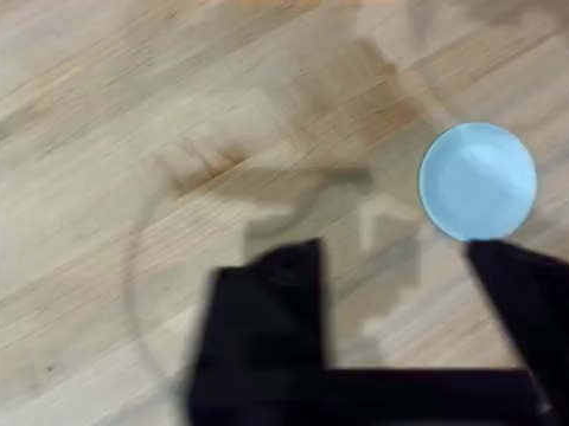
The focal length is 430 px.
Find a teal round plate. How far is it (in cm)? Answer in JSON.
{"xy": [478, 175], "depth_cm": 41.3}
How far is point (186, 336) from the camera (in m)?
0.397
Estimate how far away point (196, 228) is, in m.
0.396
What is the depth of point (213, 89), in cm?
39.6
